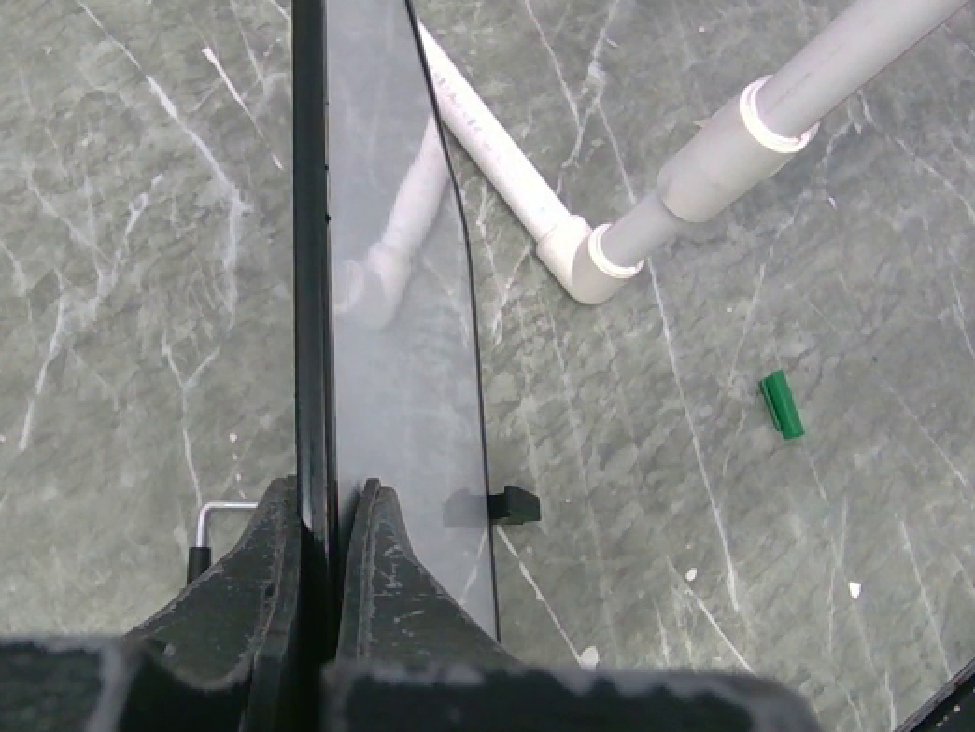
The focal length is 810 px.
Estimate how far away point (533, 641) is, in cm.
42.0
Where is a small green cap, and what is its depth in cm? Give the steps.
Position in the image: (781, 408)
Edges: (770, 374), (793, 438)
Size in pixels = √((793 - 770)² + (438 - 374)²) = 68 px
Physical size ≈ 4.0 cm
Depth = focal length × physical size / size in pixels = 810 × 4.0 / 68 = 47.6 cm
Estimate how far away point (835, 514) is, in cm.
48.1
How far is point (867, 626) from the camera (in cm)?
46.4
